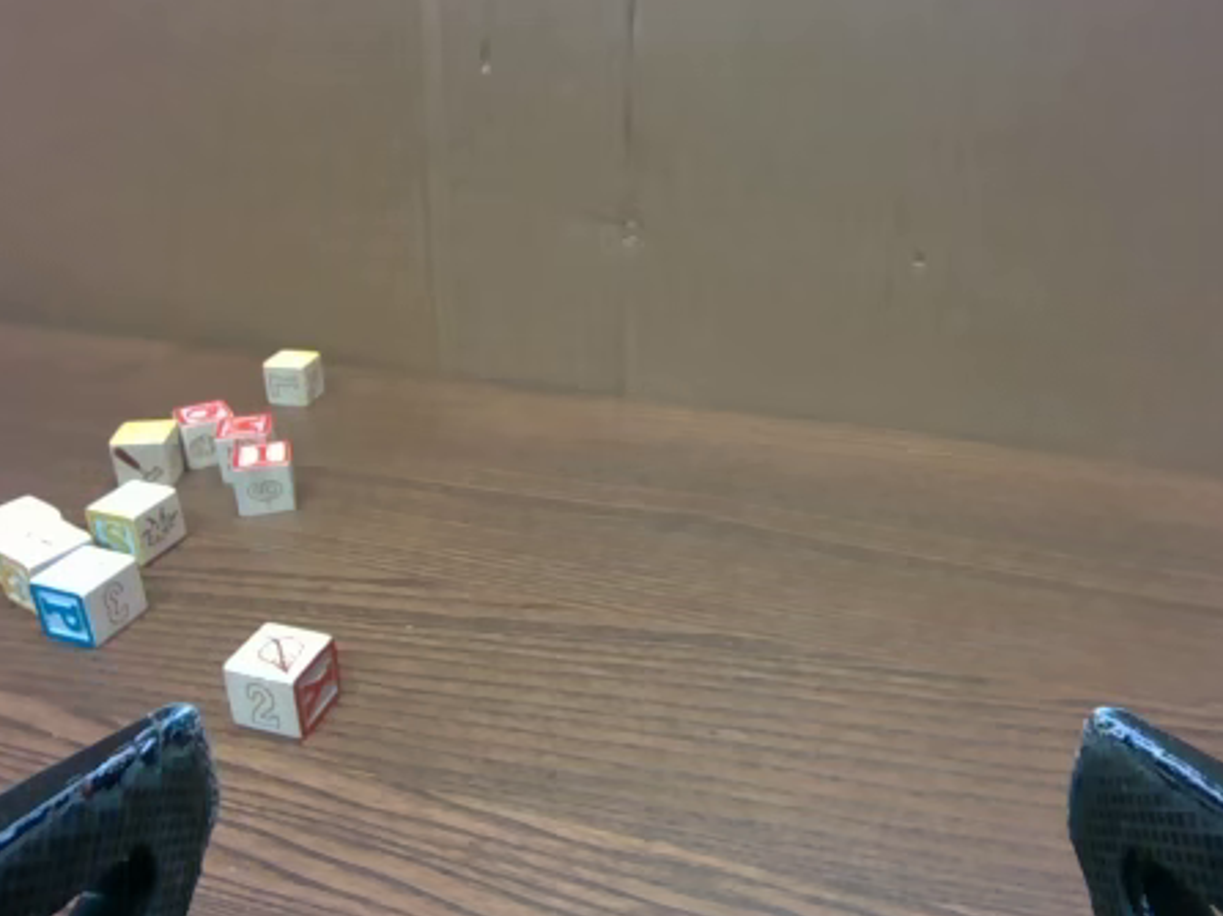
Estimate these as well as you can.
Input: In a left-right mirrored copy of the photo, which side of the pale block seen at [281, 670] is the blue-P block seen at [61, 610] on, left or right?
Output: right
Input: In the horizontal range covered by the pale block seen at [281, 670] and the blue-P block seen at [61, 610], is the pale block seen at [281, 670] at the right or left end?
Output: right
